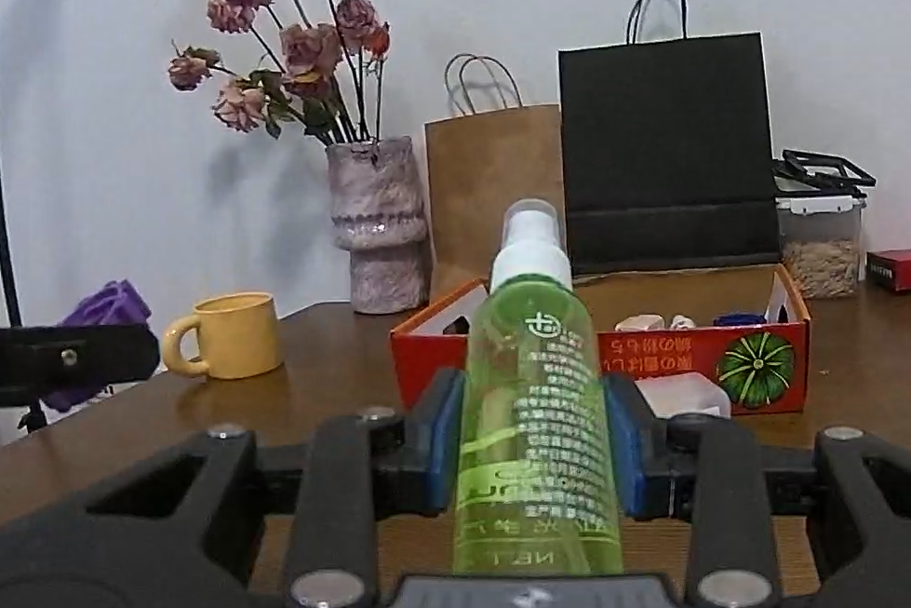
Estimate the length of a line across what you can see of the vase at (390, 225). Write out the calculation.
Physical size ≈ 12.9 cm
Endpoints: (334, 232), (426, 221)
Apparent size = √((426 - 334)² + (232 - 221)²) = 93 px
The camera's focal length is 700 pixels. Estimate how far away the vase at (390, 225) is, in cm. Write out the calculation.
Depth = focal length × physical size / apparent size = 700 × 12.9 / 93 = 97.1 cm
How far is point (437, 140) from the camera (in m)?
0.965
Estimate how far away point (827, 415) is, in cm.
46.7
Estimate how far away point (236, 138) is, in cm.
110.4
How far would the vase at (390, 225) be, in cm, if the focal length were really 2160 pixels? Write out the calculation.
Depth = focal length × physical size / apparent size = 2160 × 12.9 / 93 = 299.6 cm
